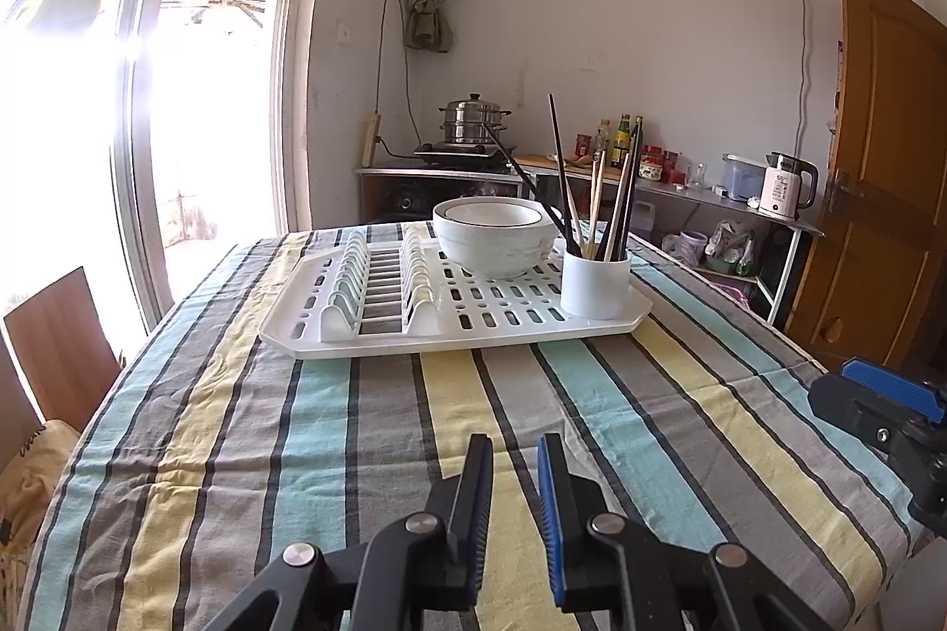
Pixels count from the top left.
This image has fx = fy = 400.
1. Does the width of the white bowl exceed 5.7 centimetres? Reply YES or NO.
YES.
2. What distance is there between the white drying rack at [358, 299] and the white bowl at [496, 237] in cm? No need to be exact. Spell it out.
Sixteen centimetres.
